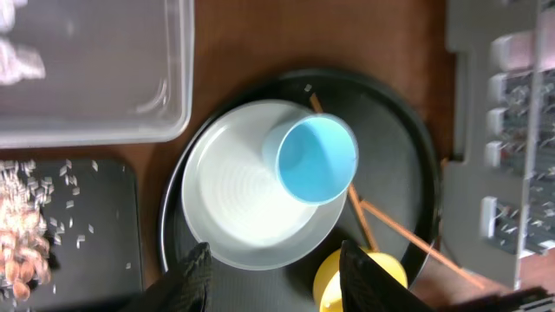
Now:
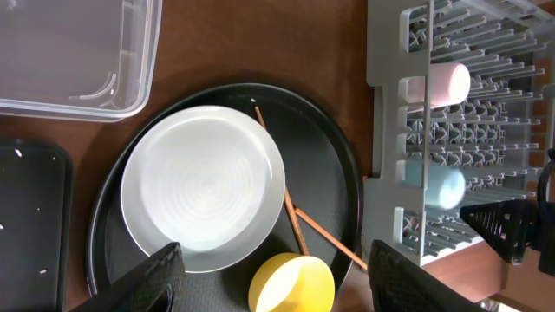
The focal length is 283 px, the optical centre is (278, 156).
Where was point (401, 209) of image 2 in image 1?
[492, 200]
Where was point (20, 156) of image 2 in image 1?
[97, 170]
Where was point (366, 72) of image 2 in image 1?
[445, 35]
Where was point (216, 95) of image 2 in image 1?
[266, 89]
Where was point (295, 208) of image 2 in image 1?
[360, 200]
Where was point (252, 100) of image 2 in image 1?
[307, 87]
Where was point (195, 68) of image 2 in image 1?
[243, 62]
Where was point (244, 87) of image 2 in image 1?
[296, 77]
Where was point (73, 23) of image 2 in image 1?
[122, 38]
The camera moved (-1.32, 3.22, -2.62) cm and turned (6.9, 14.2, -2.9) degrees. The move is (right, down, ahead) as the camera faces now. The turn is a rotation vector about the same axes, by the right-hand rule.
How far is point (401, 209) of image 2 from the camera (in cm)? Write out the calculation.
Match in image 1: (492, 200)
Lens distortion: small
Without the rotation = (492, 200) rotated by (-6.9, -14.2, 2.9) degrees = (398, 235)
Parallax in y = 235 - 209 = 26 px
Pixels from centre = 235 - 156 = 79 px
Depth = (focal length * move down - pixels from centre * move ahead) / parallax = (283 * 3.22 - 79 * (-2.62)) / 26 = (911.26 - (-206.98)) / 26 = 1118.24 / 26 = 43.0 cm
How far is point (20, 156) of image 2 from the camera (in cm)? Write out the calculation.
Match in image 1: (97, 170)
Lens distortion: small
Without the rotation = (97, 170) rotated by (-6.9, -14.2, 2.9) degrees = (-29, 198)
Parallax in x = -29 - 20 = -49 px
Pixels from centre = -29 - 278 = -307 px
Depth = (focal length * move right - pixels from centre * move ahead) / parallax = (283 * (-1.32) - (-307) * (-2.62)) / (-49) = (-373.56 - 804.34) / (-49) = -1177.9 / (-49) = 24.0 cm
